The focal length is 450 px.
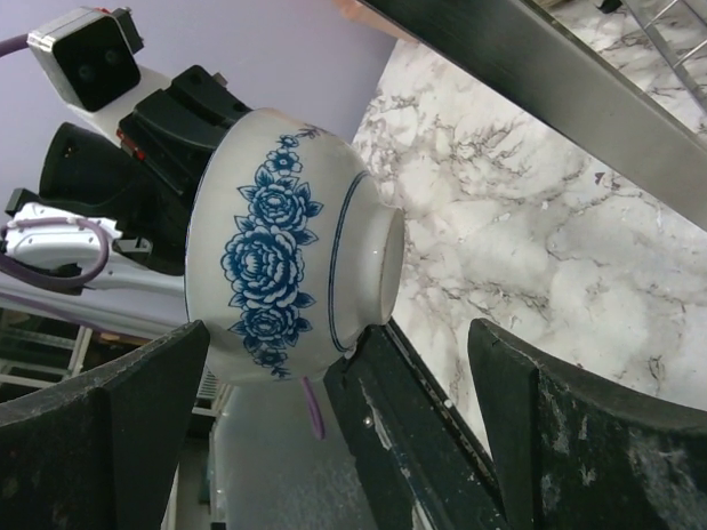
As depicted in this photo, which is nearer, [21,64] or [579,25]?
[579,25]

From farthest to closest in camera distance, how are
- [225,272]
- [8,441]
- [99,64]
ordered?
[99,64] → [225,272] → [8,441]

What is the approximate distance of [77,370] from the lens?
2457mm

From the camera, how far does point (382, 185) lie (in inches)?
24.60

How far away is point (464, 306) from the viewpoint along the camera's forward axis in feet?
1.310

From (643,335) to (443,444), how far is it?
0.602 feet

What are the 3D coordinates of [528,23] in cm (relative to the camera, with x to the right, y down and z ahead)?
(4.1, -5.6, 10.4)

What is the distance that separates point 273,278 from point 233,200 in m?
0.028

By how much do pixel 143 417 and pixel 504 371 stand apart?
0.288 ft

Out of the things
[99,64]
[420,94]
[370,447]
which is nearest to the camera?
[99,64]

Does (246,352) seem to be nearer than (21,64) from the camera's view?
Yes

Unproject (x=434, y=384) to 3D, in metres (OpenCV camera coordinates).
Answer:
(0.073, 0.108, 0.403)

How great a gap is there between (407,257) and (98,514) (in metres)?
0.442

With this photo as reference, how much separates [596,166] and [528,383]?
0.277 metres

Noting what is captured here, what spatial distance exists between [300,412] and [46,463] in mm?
598

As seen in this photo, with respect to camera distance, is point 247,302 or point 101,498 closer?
point 101,498

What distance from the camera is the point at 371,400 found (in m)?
0.481

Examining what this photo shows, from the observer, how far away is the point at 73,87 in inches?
9.39

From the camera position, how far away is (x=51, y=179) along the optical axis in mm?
297

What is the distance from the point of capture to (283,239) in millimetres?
144

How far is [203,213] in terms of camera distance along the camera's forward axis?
145mm

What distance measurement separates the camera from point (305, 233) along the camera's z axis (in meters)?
0.145

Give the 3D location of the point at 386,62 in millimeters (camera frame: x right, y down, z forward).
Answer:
(58, -352, 777)
